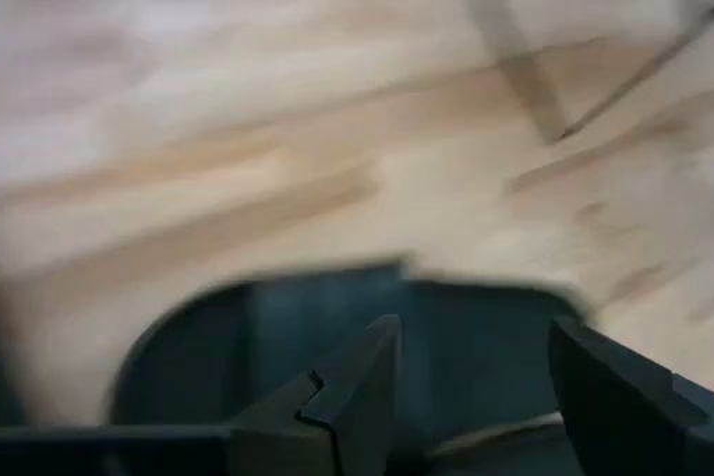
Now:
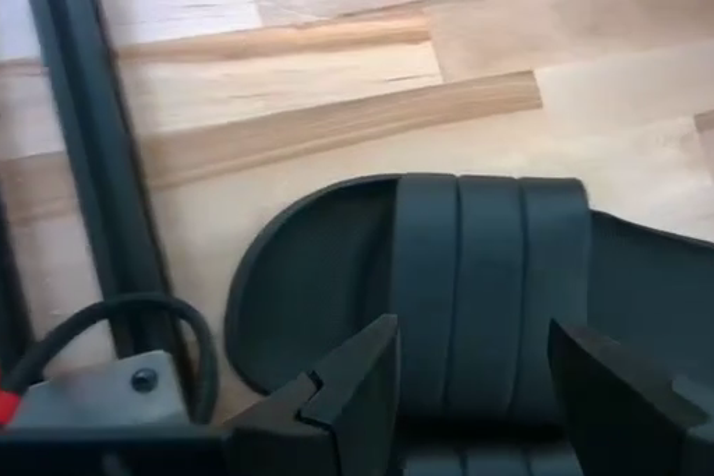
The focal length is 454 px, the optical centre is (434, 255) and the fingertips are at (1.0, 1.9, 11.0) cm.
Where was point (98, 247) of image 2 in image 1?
out of view
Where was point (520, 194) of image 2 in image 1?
[347, 282]
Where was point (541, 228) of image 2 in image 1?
[372, 303]
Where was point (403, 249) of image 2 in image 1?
[267, 338]
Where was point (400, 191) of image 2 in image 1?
[257, 291]
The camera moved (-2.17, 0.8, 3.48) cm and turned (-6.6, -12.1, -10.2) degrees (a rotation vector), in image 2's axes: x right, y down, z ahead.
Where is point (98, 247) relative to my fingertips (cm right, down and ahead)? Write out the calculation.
In image 1: out of view, so can't triangulate
Depth ~ 18.1 cm
Right of the camera ~ -13.6 cm
Down from the camera ~ -0.3 cm
Offset = (right, down, depth) - fingertips = (-13.6, -0.3, 18.1) - (1.0, 1.9, 11.0) = (-14.6, -2.2, 7.1) cm
Is that point where the fingertips would close? no
